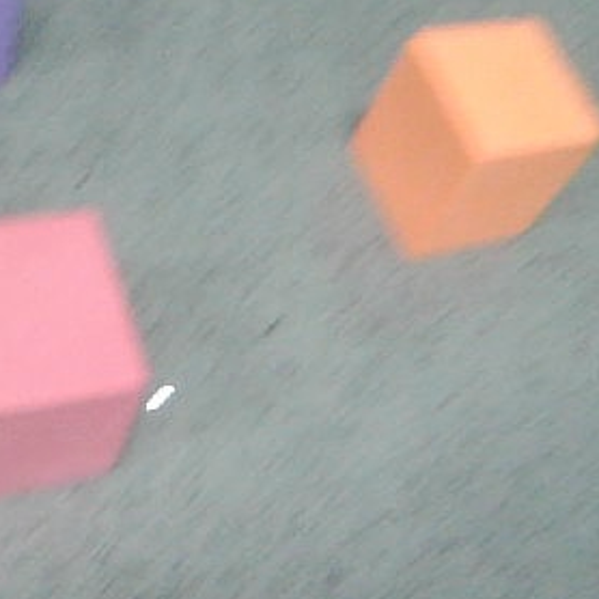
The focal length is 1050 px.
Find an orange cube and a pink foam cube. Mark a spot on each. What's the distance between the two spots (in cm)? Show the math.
Orange cube: pixel (481, 126), depth ≈ 38.1 cm
Pink foam cube: pixel (22, 365), depth ≈ 28.4 cm
Difference across the image ≈ 16.7 cm
Depth difference = 38.1 - 28.4 = 9.7 cm
Straight-line distance = √(difference across the image² + depth difference²) = √(16.7² + 9.7²) = 19.3 cm
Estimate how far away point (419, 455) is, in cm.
37.5
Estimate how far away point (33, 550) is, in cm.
31.8
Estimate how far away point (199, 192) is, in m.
0.410
